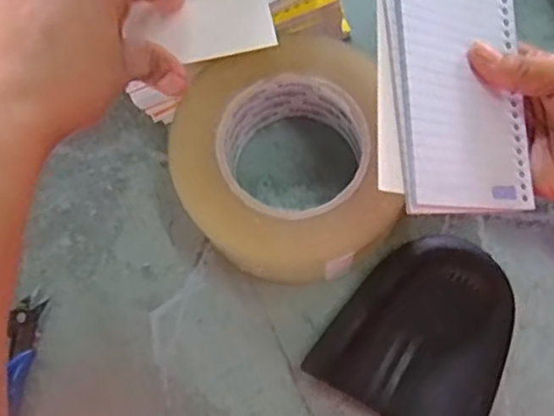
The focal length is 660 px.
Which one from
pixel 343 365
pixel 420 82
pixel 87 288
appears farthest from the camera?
pixel 87 288

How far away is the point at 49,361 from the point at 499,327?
0.252m

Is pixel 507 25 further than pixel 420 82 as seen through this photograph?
Yes

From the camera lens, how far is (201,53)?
0.361m

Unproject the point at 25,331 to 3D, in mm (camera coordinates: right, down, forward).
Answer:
(-139, 70, 387)

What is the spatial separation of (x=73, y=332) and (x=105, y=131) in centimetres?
12.4

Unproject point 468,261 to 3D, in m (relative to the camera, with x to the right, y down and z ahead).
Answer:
(0.106, 0.030, 0.356)

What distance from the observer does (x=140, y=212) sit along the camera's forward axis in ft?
1.335

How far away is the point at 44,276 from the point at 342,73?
20.7 cm

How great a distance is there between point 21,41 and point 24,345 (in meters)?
0.186

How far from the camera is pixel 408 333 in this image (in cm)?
35.2

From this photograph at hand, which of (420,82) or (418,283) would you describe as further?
(418,283)

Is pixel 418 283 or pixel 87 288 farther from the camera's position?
pixel 87 288

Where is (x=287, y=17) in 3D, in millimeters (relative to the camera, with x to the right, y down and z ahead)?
(7, -106, 379)

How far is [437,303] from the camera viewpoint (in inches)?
14.00

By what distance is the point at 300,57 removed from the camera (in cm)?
37.3

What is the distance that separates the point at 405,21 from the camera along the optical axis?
31.0 cm

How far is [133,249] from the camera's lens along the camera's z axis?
401mm

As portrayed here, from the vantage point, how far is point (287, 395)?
369 mm

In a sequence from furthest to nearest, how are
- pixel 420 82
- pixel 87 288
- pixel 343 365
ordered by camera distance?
pixel 87 288, pixel 343 365, pixel 420 82

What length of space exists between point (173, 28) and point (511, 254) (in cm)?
22.7

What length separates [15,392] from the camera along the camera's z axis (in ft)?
1.237

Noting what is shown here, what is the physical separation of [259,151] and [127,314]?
124 mm
